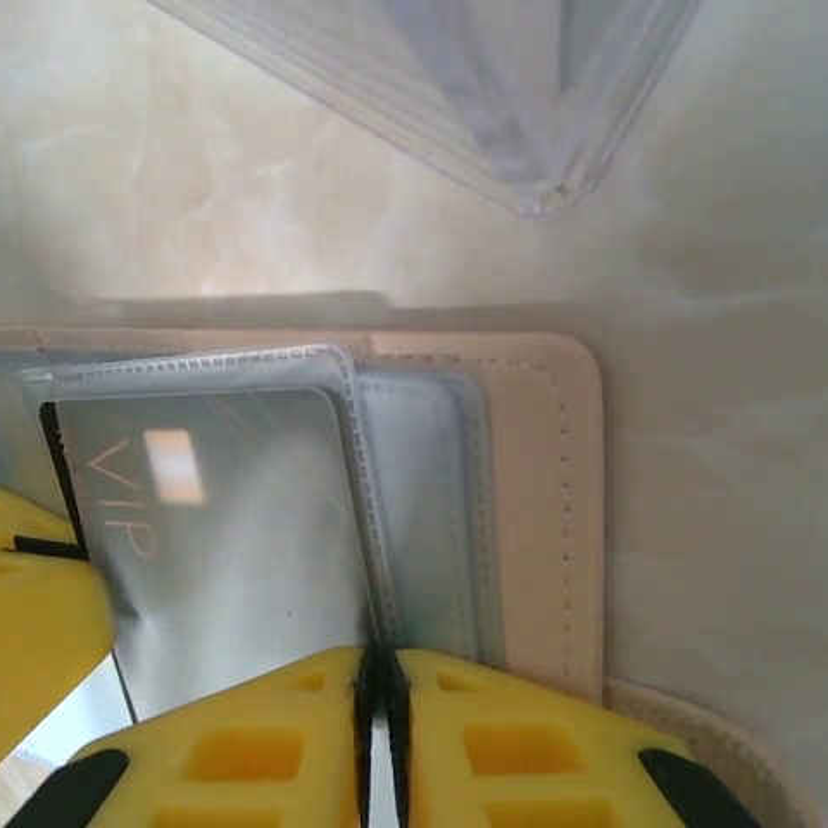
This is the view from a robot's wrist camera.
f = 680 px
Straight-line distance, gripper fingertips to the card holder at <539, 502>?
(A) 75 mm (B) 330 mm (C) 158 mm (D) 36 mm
D
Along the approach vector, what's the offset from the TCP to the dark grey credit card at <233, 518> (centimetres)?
1.3 cm
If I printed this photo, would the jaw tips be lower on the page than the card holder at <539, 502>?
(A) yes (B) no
A
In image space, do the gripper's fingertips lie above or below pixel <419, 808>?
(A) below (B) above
B
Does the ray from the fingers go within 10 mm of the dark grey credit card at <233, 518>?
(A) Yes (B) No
B
